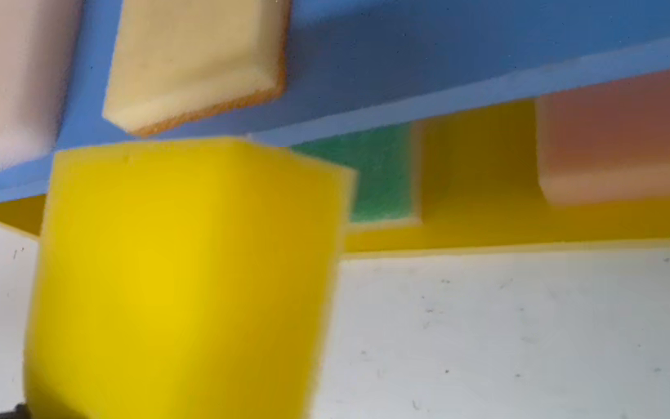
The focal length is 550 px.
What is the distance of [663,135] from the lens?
0.786 feet

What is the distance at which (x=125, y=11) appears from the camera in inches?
8.30

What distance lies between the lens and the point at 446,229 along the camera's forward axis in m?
0.29

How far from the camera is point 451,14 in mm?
169

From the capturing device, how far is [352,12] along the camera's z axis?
18.6 cm

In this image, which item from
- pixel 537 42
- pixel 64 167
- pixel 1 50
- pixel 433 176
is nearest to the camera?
pixel 64 167

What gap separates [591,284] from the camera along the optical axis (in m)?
0.27

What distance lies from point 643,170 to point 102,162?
0.667 ft

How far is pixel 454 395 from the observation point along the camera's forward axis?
0.28 meters

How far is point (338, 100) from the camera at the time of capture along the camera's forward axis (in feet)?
0.58

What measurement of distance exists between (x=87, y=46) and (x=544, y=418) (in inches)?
10.22

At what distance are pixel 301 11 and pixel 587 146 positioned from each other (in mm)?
124

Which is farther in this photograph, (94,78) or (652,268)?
(652,268)

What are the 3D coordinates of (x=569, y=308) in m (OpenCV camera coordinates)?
(0.094, 0.040, 0.273)

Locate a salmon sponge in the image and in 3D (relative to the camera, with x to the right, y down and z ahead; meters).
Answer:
[663,137], at (0.110, -0.023, 0.240)

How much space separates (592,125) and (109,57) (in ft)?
0.66

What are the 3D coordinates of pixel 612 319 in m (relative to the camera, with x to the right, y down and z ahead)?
(0.106, 0.043, 0.265)

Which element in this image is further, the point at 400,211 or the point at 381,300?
the point at 381,300
